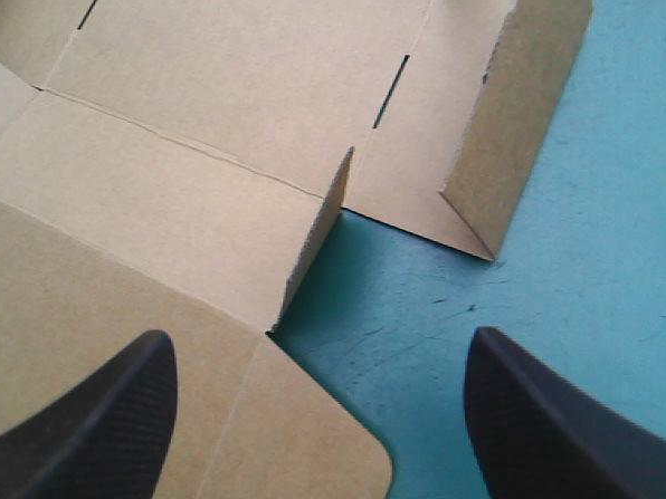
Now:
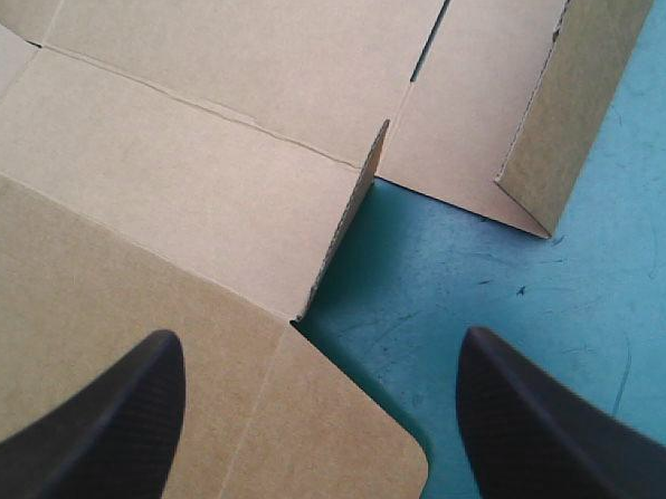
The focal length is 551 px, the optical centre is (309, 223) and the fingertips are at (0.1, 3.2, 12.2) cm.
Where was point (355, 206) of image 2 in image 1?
[323, 229]
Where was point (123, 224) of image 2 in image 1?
[112, 246]
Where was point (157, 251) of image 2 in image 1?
[143, 270]
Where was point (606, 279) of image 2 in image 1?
[543, 298]
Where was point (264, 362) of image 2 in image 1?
[240, 371]
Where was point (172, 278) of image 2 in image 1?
[156, 294]
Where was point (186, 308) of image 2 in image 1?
[168, 322]
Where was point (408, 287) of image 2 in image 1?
[372, 306]
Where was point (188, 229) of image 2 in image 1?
[172, 250]
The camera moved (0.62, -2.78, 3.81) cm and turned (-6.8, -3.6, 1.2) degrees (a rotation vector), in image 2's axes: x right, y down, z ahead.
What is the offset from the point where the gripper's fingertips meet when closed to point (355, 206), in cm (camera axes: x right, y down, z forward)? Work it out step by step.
In image 1: (323, 229)
Lens distortion: small
With the camera's turn undone = (323, 229) rotated by (6.8, 3.6, -1.2) degrees = (357, 163)
Parallax in y = 163 − 206 = -43 px
Pixels from centre = 163 − 223 = -60 px
Depth = (focal length × move down − pixels from centre × move ahead) / parallax = (551 × (-2.78) − (-60) × 3.81) / (-43) = (-1531.78 − (-228.6)) / (-43) = -1303.18 / (-43) = 30.3 cm
Right of the camera = (x − centre x) × depth / focal length = (355 − 309) × 30.3 / 551 = 2.5 cm
Down from the camera = (y − centre y) × depth / focal length = (206 − 223) × 30.3 / 551 = -0.9 cm
From the fingertips = (right, down, depth) − fingertips = (2.5, -0.9, 30.3) − (0.1, 3.2, 12.2) = (2.4, -4.1, 18.1) cm
Between the fingers? no
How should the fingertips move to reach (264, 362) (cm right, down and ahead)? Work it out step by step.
In image 1: (240, 371)
Lens distortion: small
With the camera's turn undone = (240, 371) rotated by (6.8, 3.6, -1.2) degrees = (279, 303)
Parallax in y = 303 − 362 = -59 px
Pixels from centre = 303 − 223 = 80 px
Depth = (focal length × move down − pixels from centre × move ahead) / parallax = (551 × (-2.78) − 80 × 3.81) / (-59) = (-1531.78 − 304.8) / (-59) = -1836.58 / (-59) = 31.1 cm
Right of the camera = (x − centre x) × depth / focal length = (264 − 309) × 31.1 / 551 = -2.5 cm
Down from the camera = (y − centre y) × depth / focal length = (362 − 223) × 31.1 / 551 = 7.8 cm
From the fingertips = (right, down, depth) − fingertips = (-2.5, 7.8, 31.1) − (0.1, 3.2, 12.2) = (-2.6, 4.6, 18.9) cm
Between the fingers? no
